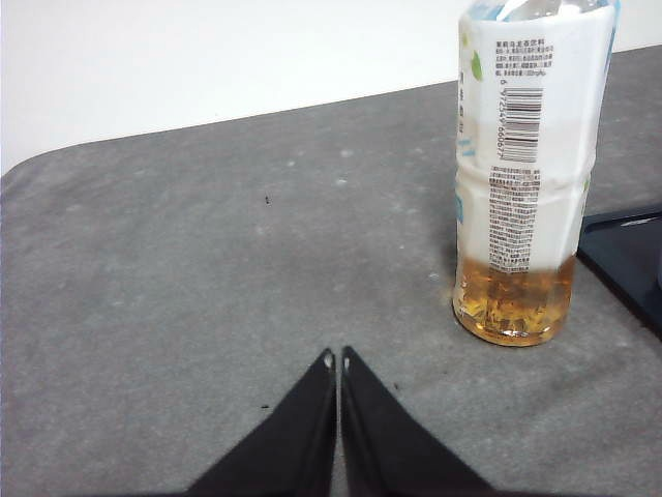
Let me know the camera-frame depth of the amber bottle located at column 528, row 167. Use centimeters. 21.4 cm
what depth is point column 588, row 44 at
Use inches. 7.2 in
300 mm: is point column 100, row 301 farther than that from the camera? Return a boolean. True
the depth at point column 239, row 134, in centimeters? 62.8 cm
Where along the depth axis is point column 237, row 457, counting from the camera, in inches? 2.9 in
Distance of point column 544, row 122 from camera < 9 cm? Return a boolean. False
